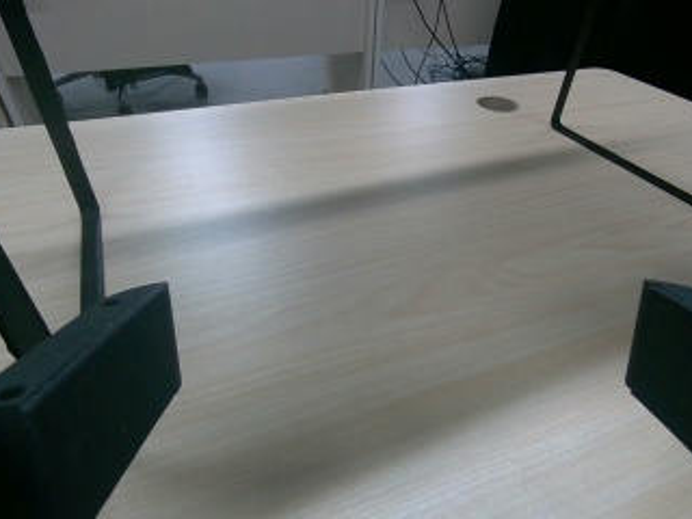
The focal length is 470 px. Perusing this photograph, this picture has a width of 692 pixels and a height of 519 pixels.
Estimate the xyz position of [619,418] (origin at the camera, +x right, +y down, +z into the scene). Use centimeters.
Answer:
(11.3, 6.6, 18.9)

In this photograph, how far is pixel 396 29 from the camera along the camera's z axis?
1547mm

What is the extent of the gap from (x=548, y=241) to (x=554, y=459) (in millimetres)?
150

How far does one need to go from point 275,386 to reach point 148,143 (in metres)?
0.274

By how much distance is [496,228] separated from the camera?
0.980ft

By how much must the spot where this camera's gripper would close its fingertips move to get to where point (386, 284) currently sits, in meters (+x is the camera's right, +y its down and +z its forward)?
(0.008, 0.006, 0.142)

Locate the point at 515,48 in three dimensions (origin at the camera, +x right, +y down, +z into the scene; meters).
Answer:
(0.521, -0.647, 1.416)

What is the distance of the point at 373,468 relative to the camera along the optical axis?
173 mm

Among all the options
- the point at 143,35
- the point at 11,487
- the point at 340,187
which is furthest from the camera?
the point at 143,35

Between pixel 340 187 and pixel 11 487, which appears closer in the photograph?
pixel 11 487

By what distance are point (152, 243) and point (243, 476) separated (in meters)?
0.163

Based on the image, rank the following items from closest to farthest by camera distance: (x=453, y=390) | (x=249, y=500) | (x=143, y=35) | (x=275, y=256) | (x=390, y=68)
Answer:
1. (x=249, y=500)
2. (x=453, y=390)
3. (x=275, y=256)
4. (x=143, y=35)
5. (x=390, y=68)

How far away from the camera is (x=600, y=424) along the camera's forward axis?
18.7 cm

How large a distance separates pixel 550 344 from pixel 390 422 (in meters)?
0.090

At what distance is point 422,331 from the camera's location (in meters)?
0.227

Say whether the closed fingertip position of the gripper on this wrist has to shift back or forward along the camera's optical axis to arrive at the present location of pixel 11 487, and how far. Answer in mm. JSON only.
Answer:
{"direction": "back", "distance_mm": 58}

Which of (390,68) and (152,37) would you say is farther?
(390,68)

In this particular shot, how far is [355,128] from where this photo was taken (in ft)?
1.374

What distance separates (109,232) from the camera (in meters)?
0.291

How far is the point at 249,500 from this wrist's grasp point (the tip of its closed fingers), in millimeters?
103

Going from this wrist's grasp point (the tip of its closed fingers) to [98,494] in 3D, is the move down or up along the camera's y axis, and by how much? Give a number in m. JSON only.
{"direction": "down", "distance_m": 0.025}

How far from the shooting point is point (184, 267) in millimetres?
265

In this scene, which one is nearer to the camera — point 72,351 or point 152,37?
point 72,351

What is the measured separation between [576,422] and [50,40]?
165.3cm

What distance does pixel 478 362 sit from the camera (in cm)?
21.2

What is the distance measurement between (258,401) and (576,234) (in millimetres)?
221

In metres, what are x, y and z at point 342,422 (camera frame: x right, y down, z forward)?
(-0.001, 0.065, 0.188)
